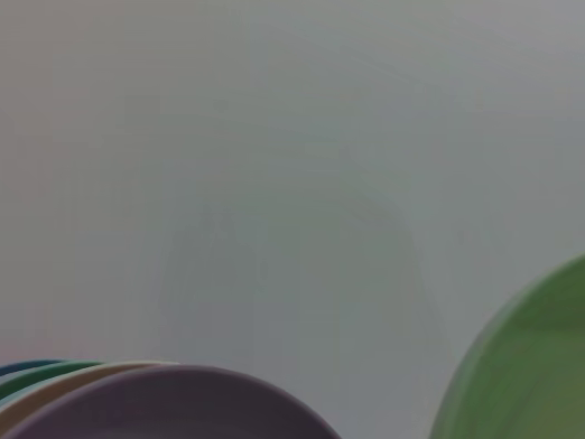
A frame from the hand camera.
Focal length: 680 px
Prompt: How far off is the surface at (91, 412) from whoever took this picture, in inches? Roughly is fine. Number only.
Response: 9

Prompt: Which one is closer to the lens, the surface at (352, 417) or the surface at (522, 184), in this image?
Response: surface at (352, 417)

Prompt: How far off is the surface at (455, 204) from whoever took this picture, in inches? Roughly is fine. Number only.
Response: 22

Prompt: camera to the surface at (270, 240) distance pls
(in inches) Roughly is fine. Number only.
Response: 19

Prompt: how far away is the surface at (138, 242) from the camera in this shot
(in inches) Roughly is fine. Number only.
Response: 18

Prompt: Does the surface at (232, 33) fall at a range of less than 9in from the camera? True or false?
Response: False.

